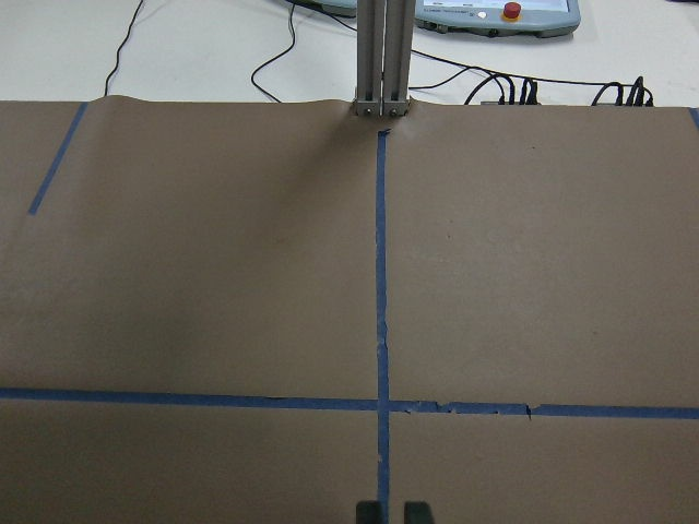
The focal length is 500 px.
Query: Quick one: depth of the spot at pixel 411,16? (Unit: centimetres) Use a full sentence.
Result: The estimated depth of the spot at pixel 411,16 from the camera is 54.0 centimetres.
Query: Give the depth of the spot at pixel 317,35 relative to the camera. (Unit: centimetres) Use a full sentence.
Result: The spot at pixel 317,35 has a depth from the camera of 94.0 centimetres.
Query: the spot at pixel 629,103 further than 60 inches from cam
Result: Nope
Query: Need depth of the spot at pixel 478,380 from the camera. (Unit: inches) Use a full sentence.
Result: Seen from the camera, the spot at pixel 478,380 lies at a depth of 18.1 inches.
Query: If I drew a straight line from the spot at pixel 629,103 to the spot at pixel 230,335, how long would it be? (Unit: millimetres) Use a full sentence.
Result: The spot at pixel 629,103 and the spot at pixel 230,335 sit about 660 millimetres from each other.
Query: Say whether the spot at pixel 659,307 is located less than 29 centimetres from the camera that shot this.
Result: Nope
